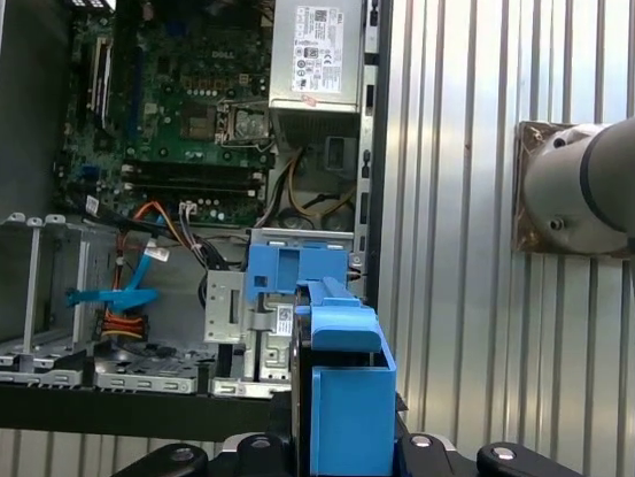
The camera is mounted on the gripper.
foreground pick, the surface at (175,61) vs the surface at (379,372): the surface at (379,372)
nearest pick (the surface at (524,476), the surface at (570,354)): the surface at (524,476)
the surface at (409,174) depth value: 22 inches
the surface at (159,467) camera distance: 4 inches
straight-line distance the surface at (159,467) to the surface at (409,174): 20 inches
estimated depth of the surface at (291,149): 21 inches
